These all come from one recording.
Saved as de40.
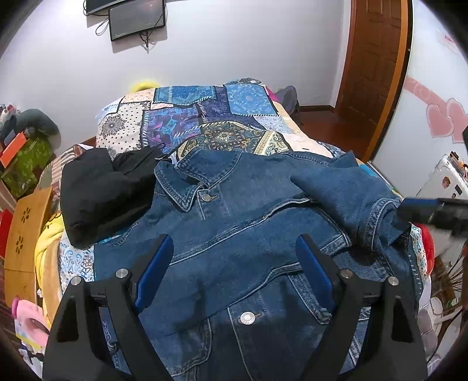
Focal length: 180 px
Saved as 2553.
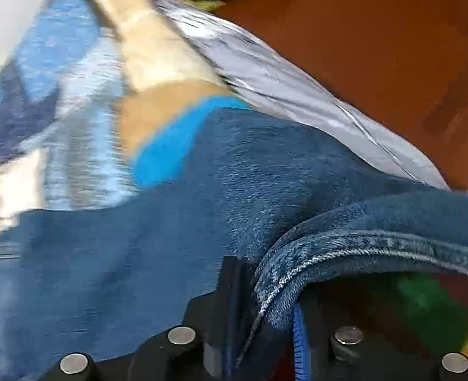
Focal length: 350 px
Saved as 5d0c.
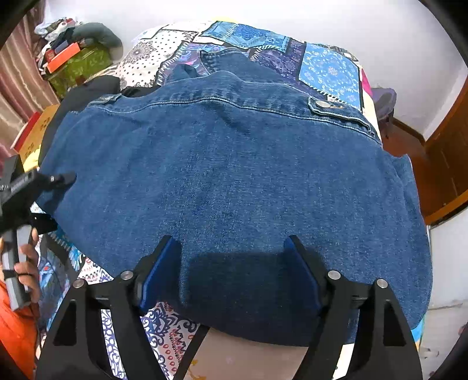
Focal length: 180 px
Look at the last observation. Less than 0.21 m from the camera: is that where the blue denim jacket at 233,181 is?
Yes
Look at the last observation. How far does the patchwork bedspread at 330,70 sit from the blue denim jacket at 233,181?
0.496 m
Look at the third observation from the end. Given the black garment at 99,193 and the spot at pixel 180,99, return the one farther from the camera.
The spot at pixel 180,99
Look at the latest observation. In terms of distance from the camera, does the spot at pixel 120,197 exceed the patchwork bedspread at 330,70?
No
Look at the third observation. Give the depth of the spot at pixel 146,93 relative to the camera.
0.298 m
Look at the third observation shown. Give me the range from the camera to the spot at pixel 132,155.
0.162 m
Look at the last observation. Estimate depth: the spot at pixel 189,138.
0.156 m
